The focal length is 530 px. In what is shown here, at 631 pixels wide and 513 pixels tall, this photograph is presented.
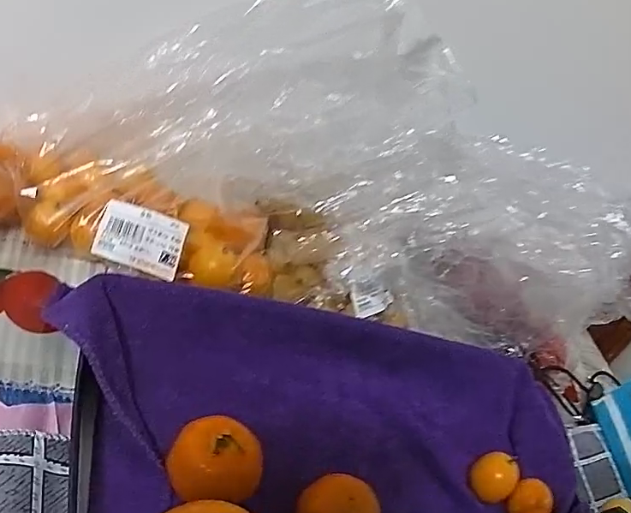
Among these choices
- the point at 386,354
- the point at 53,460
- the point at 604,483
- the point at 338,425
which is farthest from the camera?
the point at 604,483

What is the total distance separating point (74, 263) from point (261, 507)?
7.51 inches

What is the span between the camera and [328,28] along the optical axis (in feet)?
0.937

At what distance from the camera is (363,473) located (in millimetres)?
276

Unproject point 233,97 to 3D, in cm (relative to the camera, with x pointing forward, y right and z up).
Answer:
(31.4, -4.5, 10.0)

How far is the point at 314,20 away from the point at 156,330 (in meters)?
0.196

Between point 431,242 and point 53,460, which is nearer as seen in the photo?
point 53,460

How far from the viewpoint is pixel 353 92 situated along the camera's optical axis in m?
0.353

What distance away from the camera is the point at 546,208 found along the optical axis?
1.052ft

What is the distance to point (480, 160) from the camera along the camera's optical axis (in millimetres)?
340

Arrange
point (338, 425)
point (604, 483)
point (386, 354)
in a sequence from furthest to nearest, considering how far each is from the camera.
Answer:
point (604, 483) → point (386, 354) → point (338, 425)

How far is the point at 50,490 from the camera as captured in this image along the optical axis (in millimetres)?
187

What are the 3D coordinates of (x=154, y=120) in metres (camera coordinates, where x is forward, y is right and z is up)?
(0.301, -0.091, 0.085)

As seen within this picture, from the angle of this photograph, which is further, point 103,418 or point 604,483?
point 604,483

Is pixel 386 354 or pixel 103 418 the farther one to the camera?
pixel 386 354

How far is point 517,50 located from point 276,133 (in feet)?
0.795

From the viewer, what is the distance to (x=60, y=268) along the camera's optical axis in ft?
0.987

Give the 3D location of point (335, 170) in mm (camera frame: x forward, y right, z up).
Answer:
(360, 15, 60)

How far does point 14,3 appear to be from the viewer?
0.935 ft

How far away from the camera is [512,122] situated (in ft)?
1.515

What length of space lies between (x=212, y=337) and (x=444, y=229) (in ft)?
0.568

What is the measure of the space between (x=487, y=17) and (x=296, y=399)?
13.43 inches

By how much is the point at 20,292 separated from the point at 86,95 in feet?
0.427
